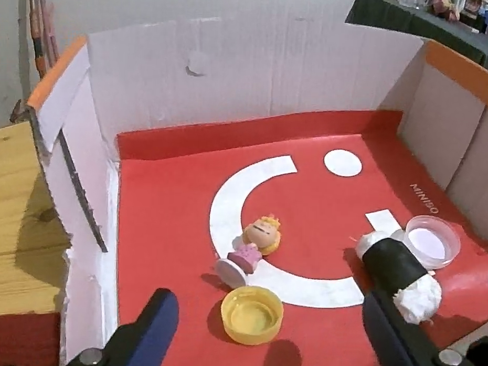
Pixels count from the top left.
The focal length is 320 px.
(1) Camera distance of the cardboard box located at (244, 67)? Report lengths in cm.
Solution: It's about 22.1 cm away.
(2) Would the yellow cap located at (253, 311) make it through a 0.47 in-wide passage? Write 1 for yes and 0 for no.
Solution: 0
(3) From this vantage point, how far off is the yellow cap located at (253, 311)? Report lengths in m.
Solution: Depth: 0.156 m.
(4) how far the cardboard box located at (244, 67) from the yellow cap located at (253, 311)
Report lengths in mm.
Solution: Just about 168 mm.
